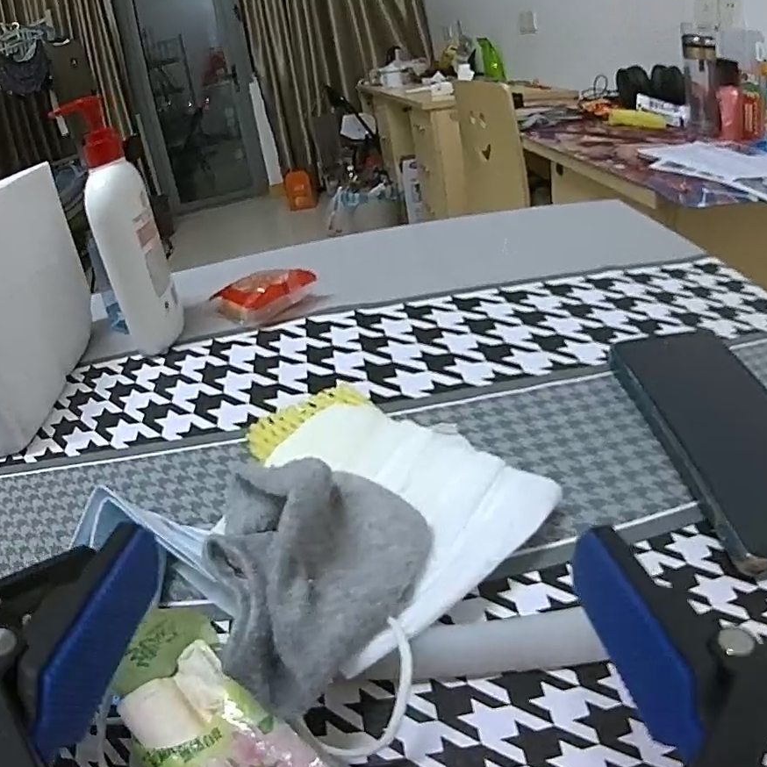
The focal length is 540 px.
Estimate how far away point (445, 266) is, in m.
0.438
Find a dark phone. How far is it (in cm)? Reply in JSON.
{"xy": [733, 448], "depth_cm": 20.3}
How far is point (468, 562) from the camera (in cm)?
18.3
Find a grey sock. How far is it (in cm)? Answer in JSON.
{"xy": [320, 554], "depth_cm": 16.3}
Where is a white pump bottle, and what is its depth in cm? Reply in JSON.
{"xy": [127, 255], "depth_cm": 34.5}
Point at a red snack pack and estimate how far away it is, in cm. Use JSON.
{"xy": [268, 290], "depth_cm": 38.9}
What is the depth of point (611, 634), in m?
0.087
